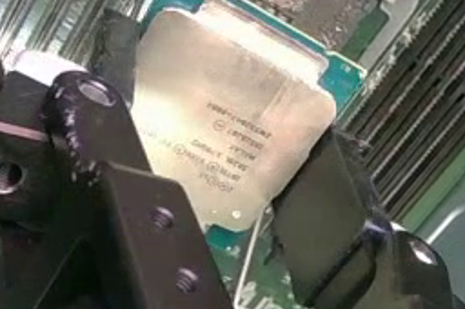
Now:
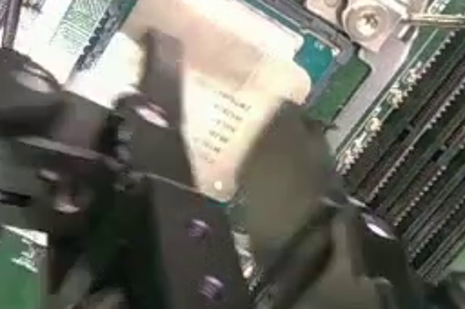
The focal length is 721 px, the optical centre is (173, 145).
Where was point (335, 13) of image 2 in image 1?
out of view
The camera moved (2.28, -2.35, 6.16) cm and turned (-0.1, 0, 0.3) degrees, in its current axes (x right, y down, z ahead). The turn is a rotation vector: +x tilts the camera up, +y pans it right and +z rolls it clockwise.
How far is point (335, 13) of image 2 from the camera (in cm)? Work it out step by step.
In image 1: out of view, so can't triangulate
Depth by eye ≈ 15.9 cm
